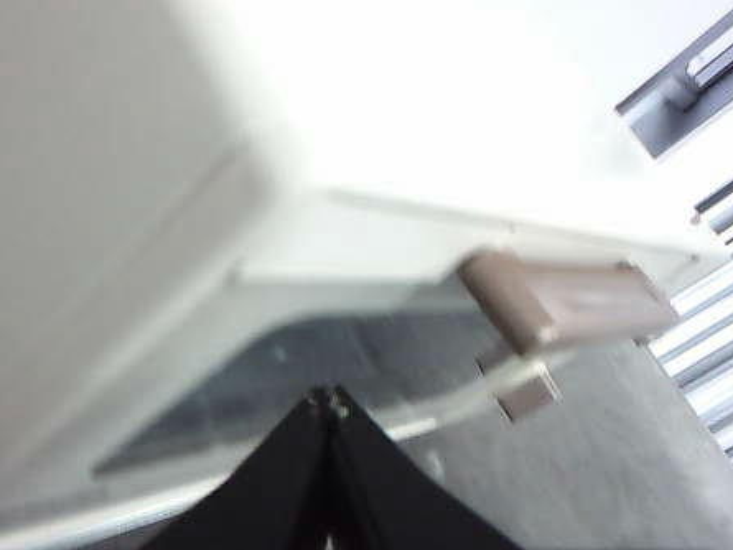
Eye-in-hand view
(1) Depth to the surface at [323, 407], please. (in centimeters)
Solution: approximately 11.9 centimeters
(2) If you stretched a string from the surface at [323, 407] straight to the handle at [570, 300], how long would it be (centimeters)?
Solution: approximately 10.5 centimeters
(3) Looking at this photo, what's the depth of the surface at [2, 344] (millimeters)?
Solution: approximately 154 millimeters
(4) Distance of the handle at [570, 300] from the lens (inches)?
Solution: approximately 8.0 inches
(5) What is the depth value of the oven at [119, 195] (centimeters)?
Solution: approximately 13.3 centimeters
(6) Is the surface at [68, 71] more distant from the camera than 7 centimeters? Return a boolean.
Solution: true
